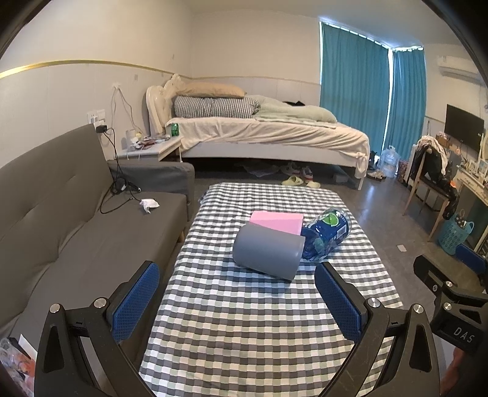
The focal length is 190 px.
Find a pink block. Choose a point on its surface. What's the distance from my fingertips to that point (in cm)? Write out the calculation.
Where the fingertips would meet: at (236, 257), depth ≈ 13.1 cm
Pink block: at (288, 222), depth ≈ 32.5 cm
Forward = object depth - fingertip depth = 32.5 - 13.1 = 19.4 cm
Right of the fingertips ≈ 9.2 cm
Down from the fingertips ≈ -1.1 cm
Straight-line distance = sqrt(forward^2 + right^2 + down^2) = sqrt(19.4^2 + 9.2^2 + (-1.1)^2) = 21.5 cm
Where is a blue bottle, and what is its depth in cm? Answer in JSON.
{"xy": [328, 231], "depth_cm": 28.7}
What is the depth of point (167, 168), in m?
0.92
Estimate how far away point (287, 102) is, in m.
2.50
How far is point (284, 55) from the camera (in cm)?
222.5
